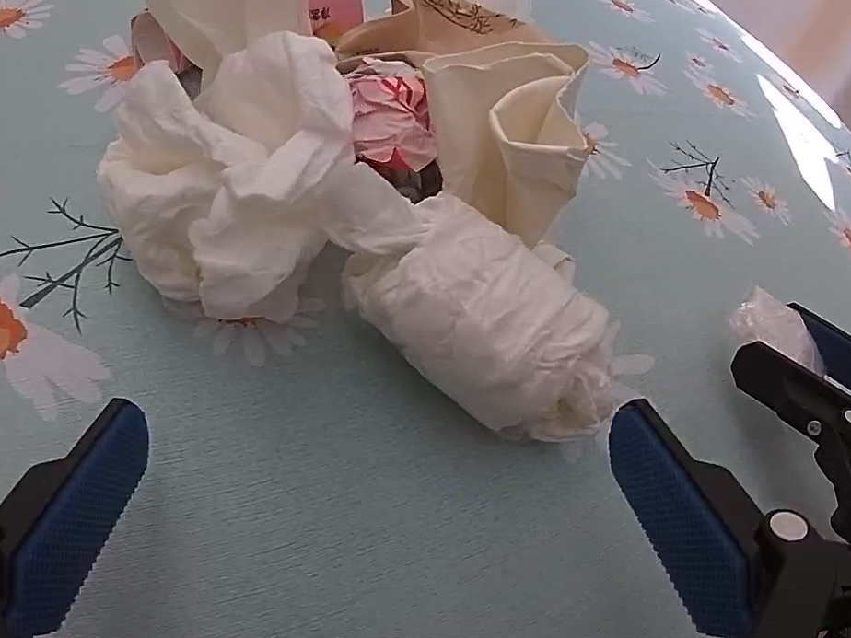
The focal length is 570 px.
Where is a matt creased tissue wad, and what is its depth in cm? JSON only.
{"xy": [475, 308], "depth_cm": 12.4}
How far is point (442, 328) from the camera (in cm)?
12.4
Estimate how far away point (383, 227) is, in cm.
13.3
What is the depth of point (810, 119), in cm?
43.4
